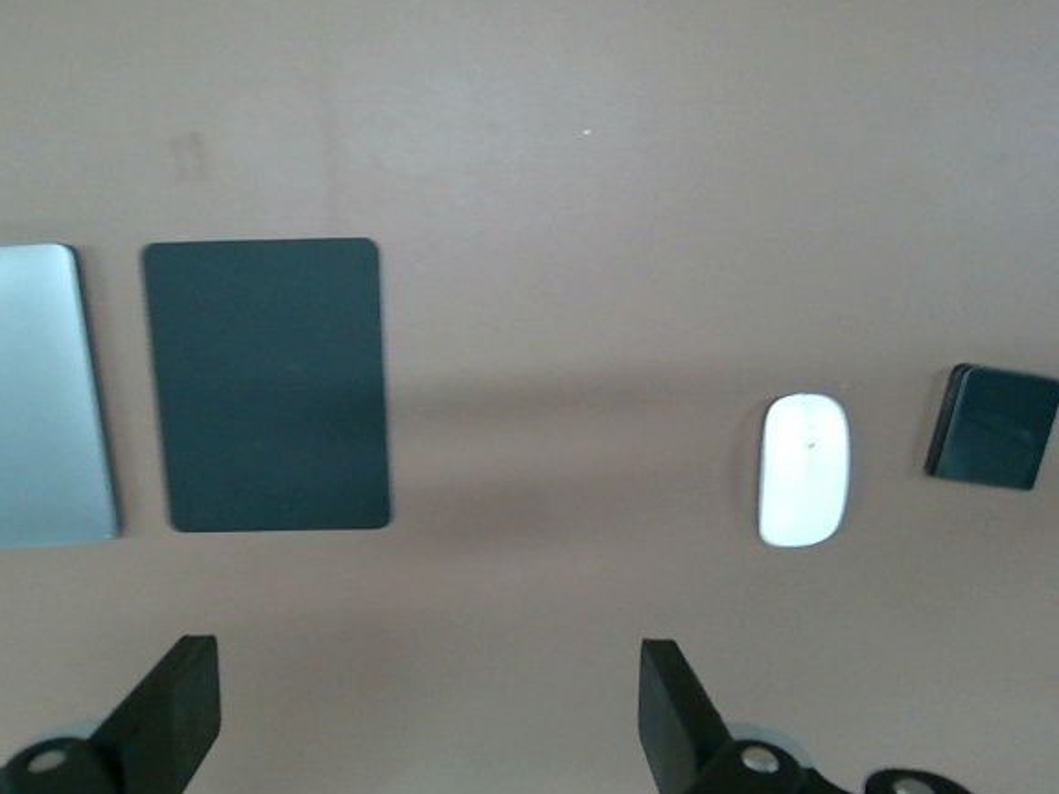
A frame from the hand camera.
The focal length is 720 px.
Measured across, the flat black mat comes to 6.3 inches.
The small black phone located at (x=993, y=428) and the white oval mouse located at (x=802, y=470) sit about 5.7 inches from each other.
